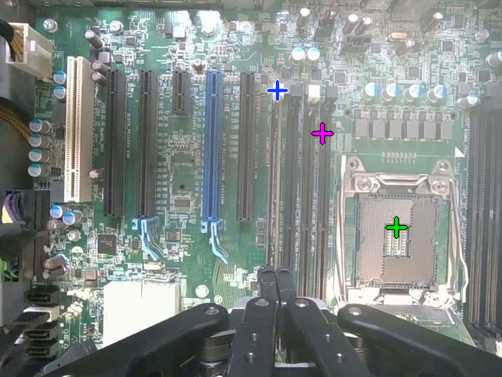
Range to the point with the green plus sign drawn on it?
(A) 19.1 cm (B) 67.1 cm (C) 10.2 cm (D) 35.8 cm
(A) 19.1 cm
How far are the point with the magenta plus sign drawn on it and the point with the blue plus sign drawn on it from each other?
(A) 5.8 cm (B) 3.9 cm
(B) 3.9 cm
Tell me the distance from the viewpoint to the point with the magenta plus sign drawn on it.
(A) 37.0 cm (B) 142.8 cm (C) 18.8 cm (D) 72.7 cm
(C) 18.8 cm
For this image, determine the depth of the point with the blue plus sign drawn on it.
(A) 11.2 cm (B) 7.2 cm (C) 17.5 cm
(C) 17.5 cm
